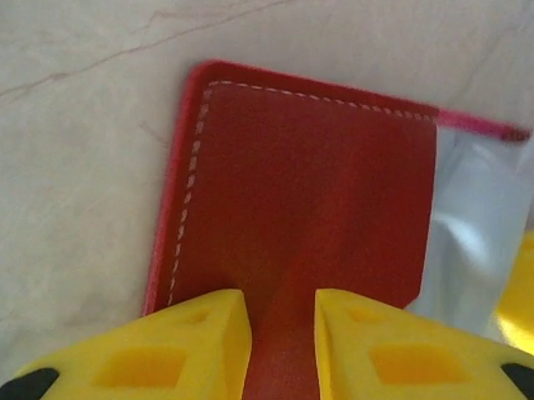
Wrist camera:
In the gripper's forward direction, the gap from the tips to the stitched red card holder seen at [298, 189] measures 0.014 m.
